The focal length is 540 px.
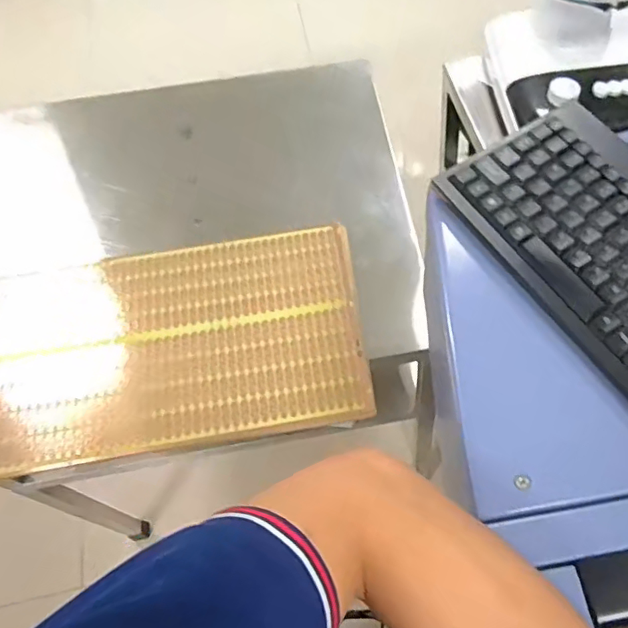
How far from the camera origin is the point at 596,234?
14.86 inches

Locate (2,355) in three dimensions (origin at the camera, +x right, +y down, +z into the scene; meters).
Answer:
(-0.393, 0.064, 0.772)

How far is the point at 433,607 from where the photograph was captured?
9.32 inches

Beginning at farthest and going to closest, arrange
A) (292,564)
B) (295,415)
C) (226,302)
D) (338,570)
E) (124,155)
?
(124,155), (226,302), (295,415), (338,570), (292,564)

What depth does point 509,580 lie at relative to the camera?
0.24 metres

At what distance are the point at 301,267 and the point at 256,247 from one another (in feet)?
0.24

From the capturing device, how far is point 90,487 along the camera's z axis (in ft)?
2.92

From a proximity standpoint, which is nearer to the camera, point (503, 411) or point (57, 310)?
point (503, 411)

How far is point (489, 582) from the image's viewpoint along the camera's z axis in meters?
0.24

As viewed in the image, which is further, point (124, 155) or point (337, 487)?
point (124, 155)

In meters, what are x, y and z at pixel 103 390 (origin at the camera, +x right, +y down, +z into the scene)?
(-0.259, 0.105, 0.727)

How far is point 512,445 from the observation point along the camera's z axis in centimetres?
32.2

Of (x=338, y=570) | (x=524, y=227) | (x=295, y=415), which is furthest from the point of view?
(x=295, y=415)

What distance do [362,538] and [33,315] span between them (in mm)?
685

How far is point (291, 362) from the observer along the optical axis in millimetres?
704

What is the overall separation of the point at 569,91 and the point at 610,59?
0.15 m

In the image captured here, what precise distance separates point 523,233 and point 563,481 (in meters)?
0.18

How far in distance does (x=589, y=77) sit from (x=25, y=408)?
3.001ft

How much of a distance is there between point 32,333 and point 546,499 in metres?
0.71

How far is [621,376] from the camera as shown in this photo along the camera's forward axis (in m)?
0.32

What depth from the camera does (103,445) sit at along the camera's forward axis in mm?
686

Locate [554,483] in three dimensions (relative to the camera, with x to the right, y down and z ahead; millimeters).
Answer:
(151, 106, 303)
